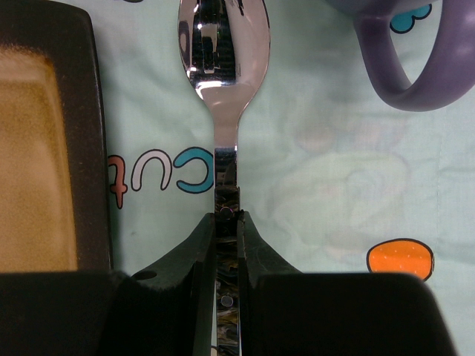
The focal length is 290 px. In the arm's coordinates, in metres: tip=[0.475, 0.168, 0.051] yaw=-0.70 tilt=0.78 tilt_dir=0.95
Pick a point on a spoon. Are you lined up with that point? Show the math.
Spoon: pixel (223, 89)
Where the gripper would land if lowered vertically: (228, 218)
Offset right in the image ≈ 0.000 m
Offset up in the image ≈ 0.062 m
Image right, in the arm's axes = (cos(yaw), sin(yaw)) = (cos(-0.70), sin(-0.70)) = (0.765, -0.644)
Image up, in the arm's axes = (-sin(yaw), cos(yaw)) = (0.644, 0.765)
Move = offset right × image right + offset up × image up = 0.000 × (0.765, -0.644) + 0.062 × (0.644, 0.765) = (0.040, 0.047) m
New position = tip + move = (0.475, 0.168) + (0.040, 0.047) = (0.515, 0.215) m
Distance to move = √(0.040² + 0.047²) = 0.062 m
Lined up (within 0.02 m)? 0.062 ≥ 0.02, so no
